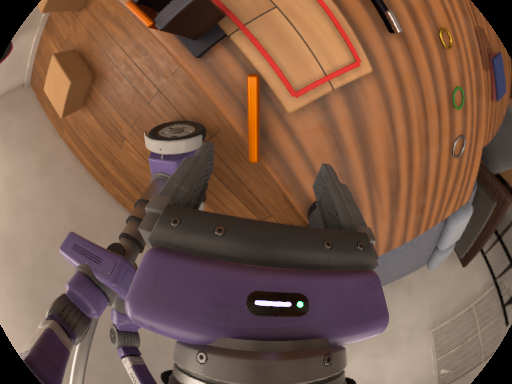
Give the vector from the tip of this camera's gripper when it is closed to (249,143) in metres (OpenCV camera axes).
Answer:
(-0.019, -0.044, 0.085)

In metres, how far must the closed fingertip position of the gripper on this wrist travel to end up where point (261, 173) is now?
1.063

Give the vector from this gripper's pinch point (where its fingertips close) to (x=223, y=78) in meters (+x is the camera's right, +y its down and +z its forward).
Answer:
(-0.052, -0.126, 0.040)

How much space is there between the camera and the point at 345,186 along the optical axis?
4.72 inches

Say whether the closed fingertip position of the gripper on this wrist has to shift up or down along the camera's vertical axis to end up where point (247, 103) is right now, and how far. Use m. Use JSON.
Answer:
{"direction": "up", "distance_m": 0.090}

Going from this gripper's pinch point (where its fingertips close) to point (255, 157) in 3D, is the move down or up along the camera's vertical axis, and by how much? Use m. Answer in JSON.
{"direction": "up", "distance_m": 0.027}

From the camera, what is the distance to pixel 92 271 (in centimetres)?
28.3

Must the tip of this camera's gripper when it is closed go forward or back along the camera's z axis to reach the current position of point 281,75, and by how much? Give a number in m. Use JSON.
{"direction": "forward", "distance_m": 0.020}

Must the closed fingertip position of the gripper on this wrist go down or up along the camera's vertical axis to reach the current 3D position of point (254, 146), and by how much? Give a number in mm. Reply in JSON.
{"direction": "up", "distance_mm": 40}

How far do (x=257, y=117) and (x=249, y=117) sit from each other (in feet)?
0.034

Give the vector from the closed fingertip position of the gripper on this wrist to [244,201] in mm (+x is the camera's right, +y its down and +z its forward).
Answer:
(-102, 99, 1235)

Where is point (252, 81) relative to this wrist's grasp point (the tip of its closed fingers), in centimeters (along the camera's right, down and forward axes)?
(-1.4, -11.0, 2.9)

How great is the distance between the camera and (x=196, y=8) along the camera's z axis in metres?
0.082

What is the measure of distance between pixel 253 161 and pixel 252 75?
12.2 cm

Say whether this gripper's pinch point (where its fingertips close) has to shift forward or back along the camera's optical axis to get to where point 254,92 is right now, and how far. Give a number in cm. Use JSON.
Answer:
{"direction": "forward", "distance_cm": 3.8}

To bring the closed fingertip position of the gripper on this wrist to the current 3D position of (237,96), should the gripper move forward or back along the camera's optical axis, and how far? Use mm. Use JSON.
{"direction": "forward", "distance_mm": 56}

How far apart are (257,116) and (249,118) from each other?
11mm

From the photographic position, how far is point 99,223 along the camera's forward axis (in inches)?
48.96

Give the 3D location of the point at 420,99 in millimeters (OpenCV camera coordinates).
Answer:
(272, -153, 164)

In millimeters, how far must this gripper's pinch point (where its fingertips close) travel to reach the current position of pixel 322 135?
135
